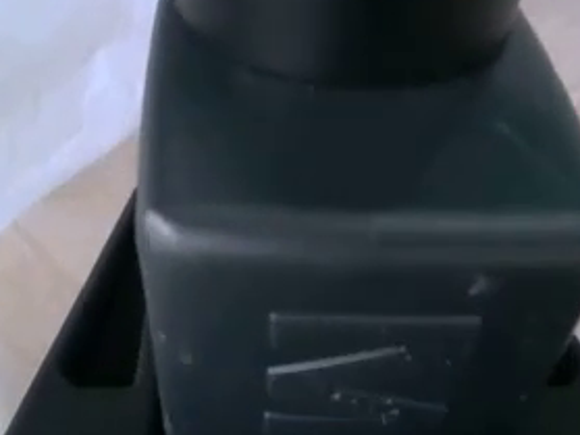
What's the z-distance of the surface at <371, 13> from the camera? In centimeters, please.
The camera is 5.6 cm from the surface at <371, 13>.
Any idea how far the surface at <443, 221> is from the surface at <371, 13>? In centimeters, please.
About 1.8 cm apart.
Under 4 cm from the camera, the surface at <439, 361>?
No
